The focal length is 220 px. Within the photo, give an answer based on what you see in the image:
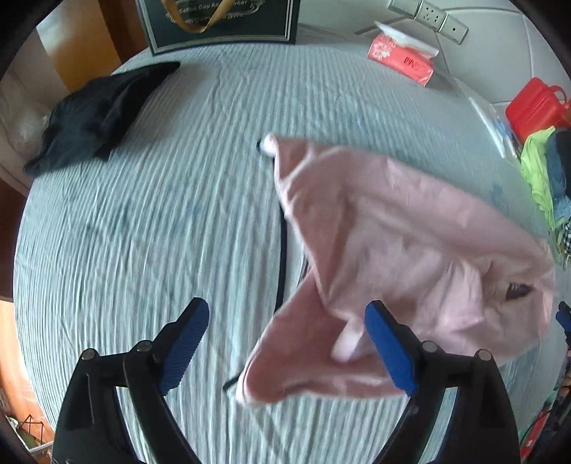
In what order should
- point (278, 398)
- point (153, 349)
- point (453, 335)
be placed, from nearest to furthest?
1. point (153, 349)
2. point (278, 398)
3. point (453, 335)

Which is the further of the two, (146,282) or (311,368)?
(146,282)

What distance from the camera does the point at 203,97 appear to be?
8.28 inches

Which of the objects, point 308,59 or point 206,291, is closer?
point 206,291

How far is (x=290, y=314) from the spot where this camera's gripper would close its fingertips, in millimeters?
14

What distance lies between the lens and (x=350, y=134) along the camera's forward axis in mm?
204

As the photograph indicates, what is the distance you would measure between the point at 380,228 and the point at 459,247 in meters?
0.095

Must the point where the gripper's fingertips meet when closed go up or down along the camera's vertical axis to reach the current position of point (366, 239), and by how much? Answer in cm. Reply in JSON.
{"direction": "up", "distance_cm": 3.6}

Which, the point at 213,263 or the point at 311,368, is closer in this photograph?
the point at 311,368

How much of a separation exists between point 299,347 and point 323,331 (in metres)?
0.021

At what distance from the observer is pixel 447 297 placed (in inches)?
5.69

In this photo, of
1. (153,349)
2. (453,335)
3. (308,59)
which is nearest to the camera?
(153,349)

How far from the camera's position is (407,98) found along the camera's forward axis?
0.788ft

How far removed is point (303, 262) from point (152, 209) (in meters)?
0.139

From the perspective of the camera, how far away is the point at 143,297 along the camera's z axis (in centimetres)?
14.9

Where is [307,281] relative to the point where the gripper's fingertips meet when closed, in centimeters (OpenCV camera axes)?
(1.6, -0.7, 1.6)

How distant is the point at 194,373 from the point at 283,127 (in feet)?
0.771

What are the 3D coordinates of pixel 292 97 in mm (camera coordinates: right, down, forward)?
(11, -166, 215)

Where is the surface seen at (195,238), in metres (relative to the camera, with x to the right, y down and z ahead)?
(-0.070, -0.002, 0.165)

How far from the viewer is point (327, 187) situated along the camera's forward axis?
169 millimetres

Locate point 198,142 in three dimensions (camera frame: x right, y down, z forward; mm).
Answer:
(-85, -98, 191)

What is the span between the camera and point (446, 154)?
21.4cm

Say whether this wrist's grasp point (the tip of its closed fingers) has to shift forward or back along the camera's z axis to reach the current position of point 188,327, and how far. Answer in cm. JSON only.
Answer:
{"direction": "back", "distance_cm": 4.8}

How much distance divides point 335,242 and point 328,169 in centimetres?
6.1

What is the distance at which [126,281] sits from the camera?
151 millimetres

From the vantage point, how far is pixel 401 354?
0.067 meters

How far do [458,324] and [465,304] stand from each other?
1.9 cm
